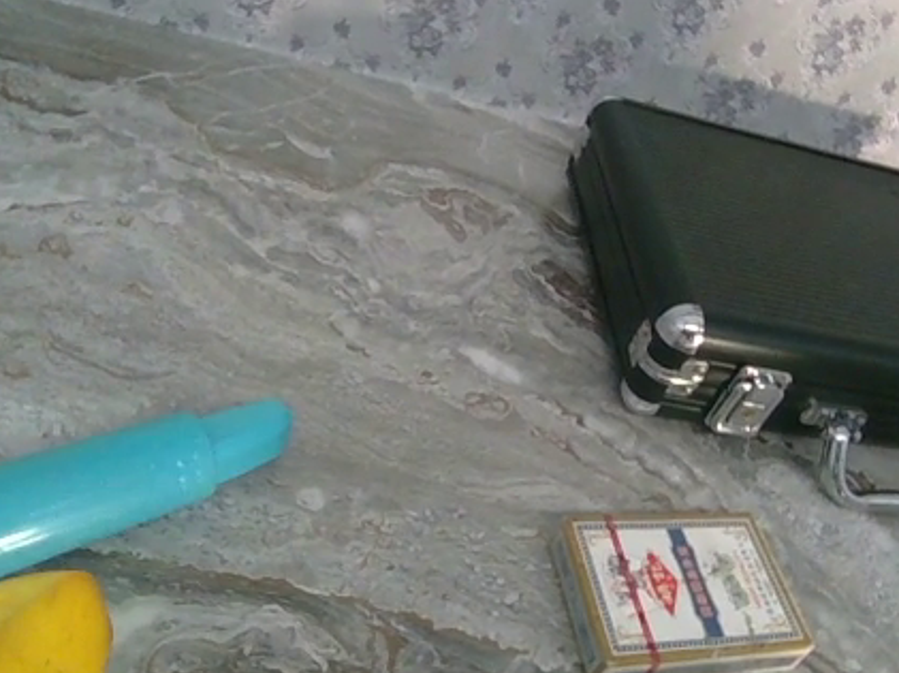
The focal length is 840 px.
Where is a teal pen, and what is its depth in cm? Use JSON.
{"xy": [54, 503], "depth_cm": 24.9}
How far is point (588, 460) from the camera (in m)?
0.370
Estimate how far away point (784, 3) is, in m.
0.586
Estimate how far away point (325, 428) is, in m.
0.339
